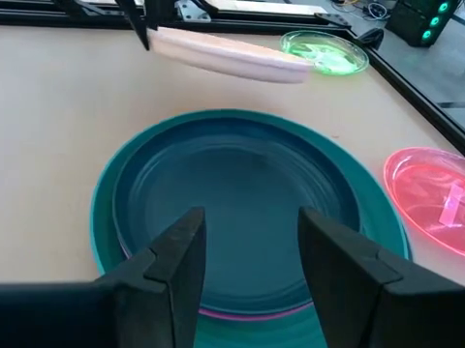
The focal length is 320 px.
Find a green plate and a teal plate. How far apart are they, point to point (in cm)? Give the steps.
Green plate: pixel (338, 58), depth ≈ 56.1 cm
Teal plate: pixel (293, 332), depth ≈ 22.3 cm
Difference across the image ≈ 35.9 cm
Depth difference = 56.1 − 22.3 = 33.8 cm
Total distance = √(difference across the image² + depth difference²) = √(35.9² + 33.8²) = 49.3 cm
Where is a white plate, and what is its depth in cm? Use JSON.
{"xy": [219, 54], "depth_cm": 30.2}
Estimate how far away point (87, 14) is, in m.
0.54
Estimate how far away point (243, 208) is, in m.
0.29
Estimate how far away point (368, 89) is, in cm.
50.3
